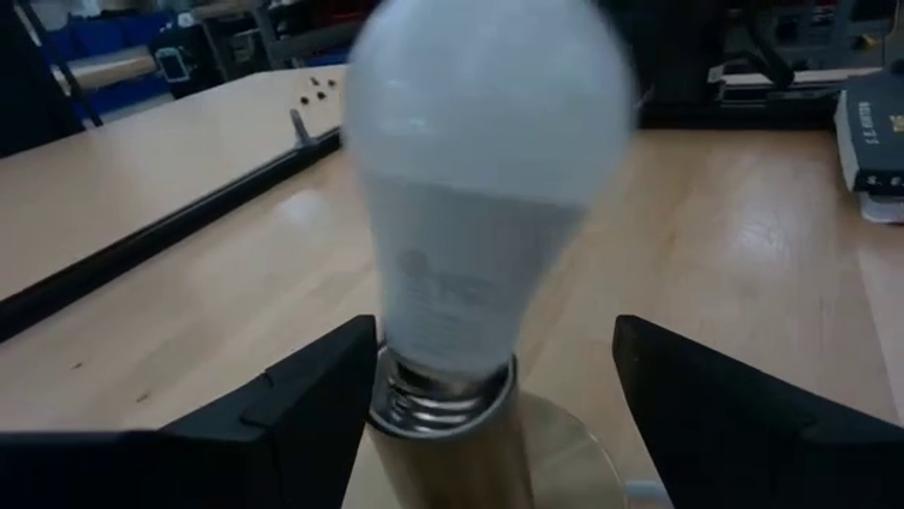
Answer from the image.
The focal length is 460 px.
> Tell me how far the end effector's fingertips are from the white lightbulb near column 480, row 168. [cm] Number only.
4.8
